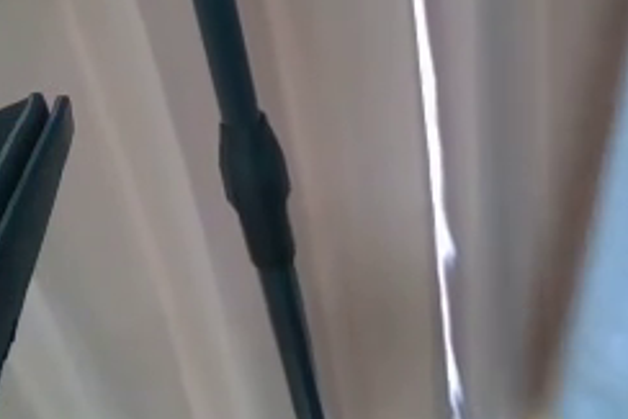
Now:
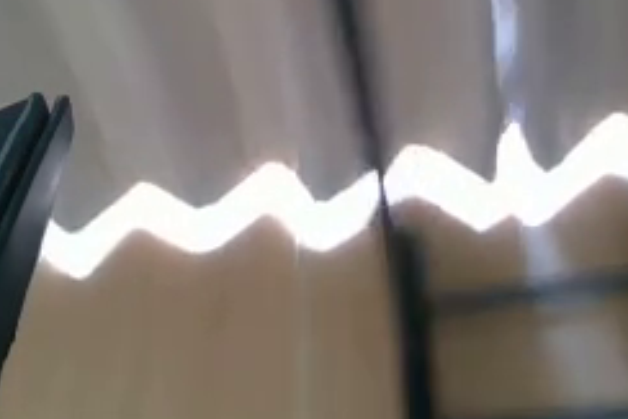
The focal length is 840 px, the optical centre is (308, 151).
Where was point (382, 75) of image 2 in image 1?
[335, 408]
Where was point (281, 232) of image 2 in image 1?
out of view
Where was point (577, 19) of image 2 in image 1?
[521, 361]
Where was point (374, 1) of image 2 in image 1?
[329, 352]
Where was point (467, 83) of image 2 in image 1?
[417, 411]
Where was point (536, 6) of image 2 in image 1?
[482, 352]
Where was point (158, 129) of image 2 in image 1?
out of view
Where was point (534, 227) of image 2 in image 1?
out of view
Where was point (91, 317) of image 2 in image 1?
out of view
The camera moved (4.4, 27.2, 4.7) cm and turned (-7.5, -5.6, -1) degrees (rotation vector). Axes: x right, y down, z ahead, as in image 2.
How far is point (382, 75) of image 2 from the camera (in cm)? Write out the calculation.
In image 1: (335, 408)
Lens distortion: small
Corrected for the turn = (335, 408) rotated by (7.5, 5.6, 1) degrees = (412, 294)
Parallax in y = 294 - 75 = 219 px
Pixels from centre = 294 - 151 = 143 px
Depth = (focal length * move down - pixels from centre * move ahead) / parallax = (840 * 27.2 - 143 * 4.7) / 219 = (22848 - 672.1) / 219 = 22175.9 / 219 = 101.3 cm
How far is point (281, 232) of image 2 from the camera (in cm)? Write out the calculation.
In image 1: out of view, so can't triangulate
Depth by eye ≈ 118.8 cm
